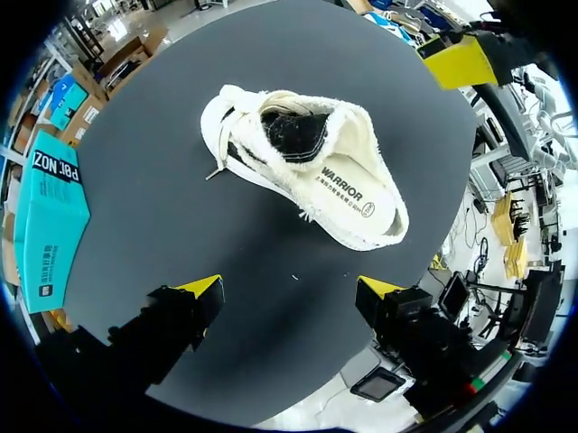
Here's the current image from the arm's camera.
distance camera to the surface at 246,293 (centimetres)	19.9
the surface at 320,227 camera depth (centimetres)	21.3
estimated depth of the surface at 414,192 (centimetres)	22.9
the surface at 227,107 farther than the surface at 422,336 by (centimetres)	12.2
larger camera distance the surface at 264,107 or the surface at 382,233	surface at 382,233
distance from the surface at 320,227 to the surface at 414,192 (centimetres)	14.9
